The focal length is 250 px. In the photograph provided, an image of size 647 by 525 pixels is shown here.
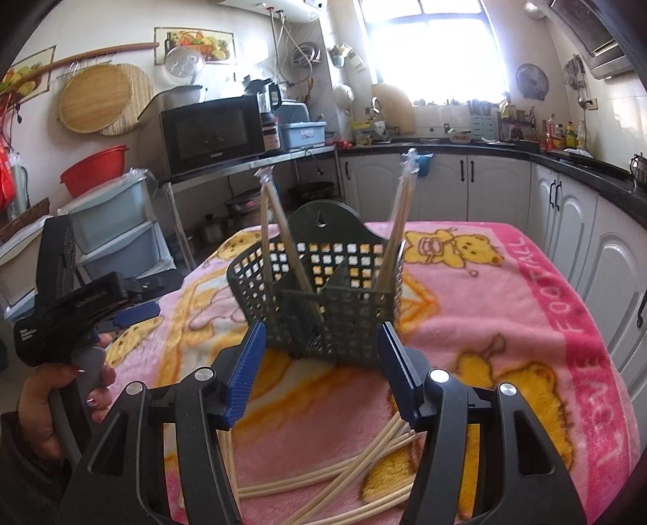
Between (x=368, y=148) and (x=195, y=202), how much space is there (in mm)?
1076

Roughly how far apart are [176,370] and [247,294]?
162 mm

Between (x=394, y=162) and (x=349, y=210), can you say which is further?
(x=394, y=162)

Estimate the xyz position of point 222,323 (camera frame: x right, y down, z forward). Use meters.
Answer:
(-0.154, 0.089, 0.357)

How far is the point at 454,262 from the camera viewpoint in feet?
1.315

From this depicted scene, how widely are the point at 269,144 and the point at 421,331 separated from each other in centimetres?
111.1

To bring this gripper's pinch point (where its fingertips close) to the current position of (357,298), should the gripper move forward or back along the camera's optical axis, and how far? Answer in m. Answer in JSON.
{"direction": "forward", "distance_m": 0.073}

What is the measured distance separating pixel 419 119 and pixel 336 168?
2.842 ft

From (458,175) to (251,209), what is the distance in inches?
45.13

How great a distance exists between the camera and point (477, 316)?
270 millimetres

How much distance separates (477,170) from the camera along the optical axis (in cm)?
113.3

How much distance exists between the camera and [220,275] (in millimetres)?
513

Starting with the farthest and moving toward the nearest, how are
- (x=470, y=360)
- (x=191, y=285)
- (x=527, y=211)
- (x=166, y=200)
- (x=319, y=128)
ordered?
(x=319, y=128) > (x=527, y=211) > (x=166, y=200) > (x=191, y=285) > (x=470, y=360)

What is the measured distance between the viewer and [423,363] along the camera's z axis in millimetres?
84

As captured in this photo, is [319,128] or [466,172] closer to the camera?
[466,172]

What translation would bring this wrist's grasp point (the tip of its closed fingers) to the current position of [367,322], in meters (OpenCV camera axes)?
(0.039, 0.013, 0.083)

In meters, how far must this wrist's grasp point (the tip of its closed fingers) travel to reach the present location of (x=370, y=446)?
0.121

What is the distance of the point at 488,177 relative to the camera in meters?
1.112

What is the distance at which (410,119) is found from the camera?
5.363 feet

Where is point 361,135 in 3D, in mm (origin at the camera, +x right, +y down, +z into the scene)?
(324, -1056, 1796)

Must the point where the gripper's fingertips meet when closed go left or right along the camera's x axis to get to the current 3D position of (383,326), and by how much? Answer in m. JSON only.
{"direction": "right", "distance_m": 0.028}

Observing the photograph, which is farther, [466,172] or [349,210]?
[466,172]

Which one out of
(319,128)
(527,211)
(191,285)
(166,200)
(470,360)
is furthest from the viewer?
(319,128)

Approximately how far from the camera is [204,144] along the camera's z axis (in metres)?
0.746

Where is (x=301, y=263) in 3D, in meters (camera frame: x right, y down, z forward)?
(-0.021, -0.003, 0.258)

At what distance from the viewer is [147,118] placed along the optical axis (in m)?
0.686

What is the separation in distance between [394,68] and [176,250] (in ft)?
6.997
